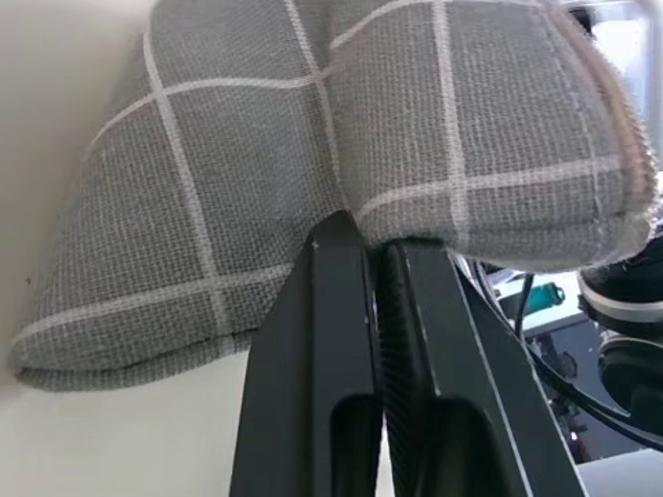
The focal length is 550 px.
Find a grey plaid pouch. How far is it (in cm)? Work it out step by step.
Location: (365, 62)
Endpoints: (74, 186), (594, 50)
Size in pixels = sqrt((594 - 74)^2 + (186 - 50)^2) = 537 px
Real size ≈ 10.0 cm
Depth = focal length * real size / size in pixels = 550 * 10.0 / 537 = 10.2 cm
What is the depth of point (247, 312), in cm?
9.2
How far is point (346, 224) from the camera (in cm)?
8.4
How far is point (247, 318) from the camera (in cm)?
9.2
